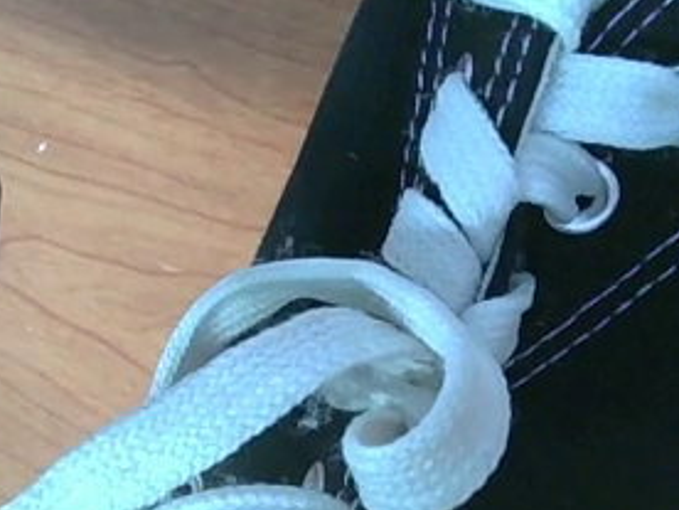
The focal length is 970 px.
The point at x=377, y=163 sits 13.1cm from the camera.
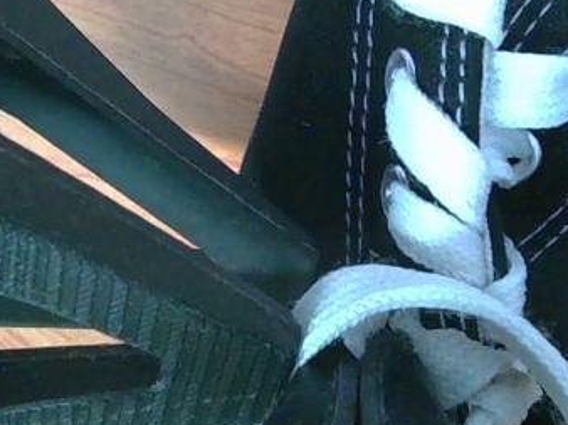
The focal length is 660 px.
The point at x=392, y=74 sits 9.3cm from the camera.
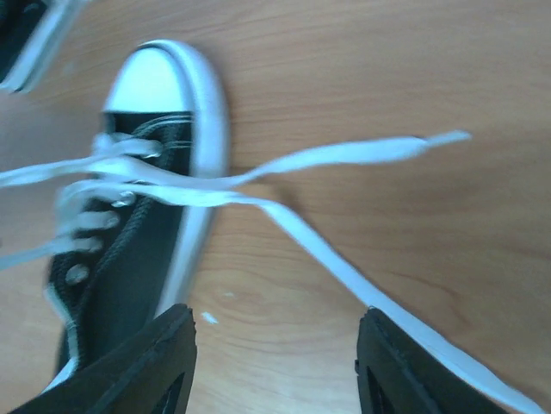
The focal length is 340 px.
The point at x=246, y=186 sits 20.4cm from the camera.
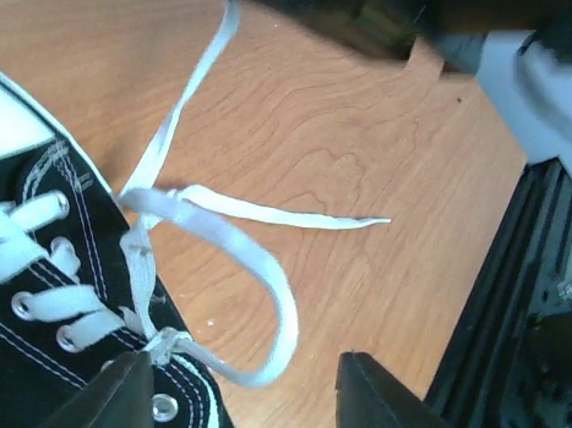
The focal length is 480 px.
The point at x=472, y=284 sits 39.2cm from the camera.
